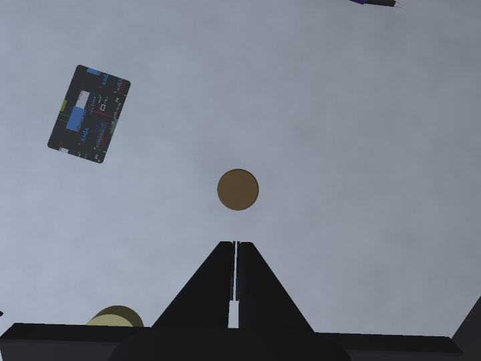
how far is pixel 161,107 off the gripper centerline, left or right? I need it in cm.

7.7 cm left

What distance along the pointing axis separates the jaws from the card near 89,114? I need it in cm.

14.7 cm

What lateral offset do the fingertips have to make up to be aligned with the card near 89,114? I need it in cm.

14.5 cm left

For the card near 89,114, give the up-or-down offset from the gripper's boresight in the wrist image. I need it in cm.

6.4 cm up

